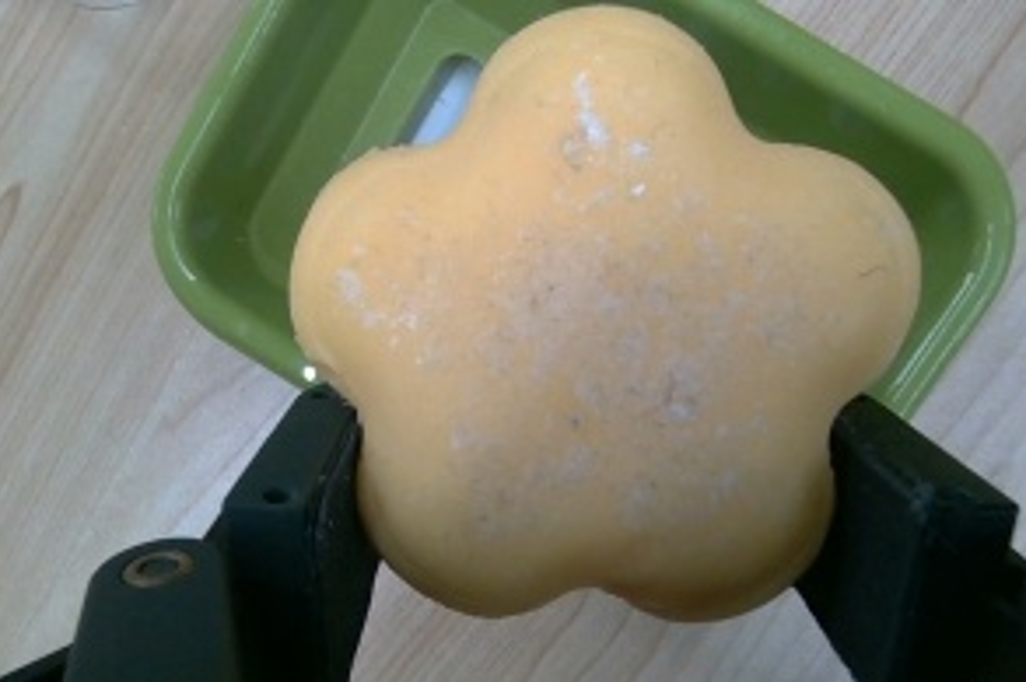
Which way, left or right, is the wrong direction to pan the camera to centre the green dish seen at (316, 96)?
Right.
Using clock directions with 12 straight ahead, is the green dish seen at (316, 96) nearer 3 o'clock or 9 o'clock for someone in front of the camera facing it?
3 o'clock.
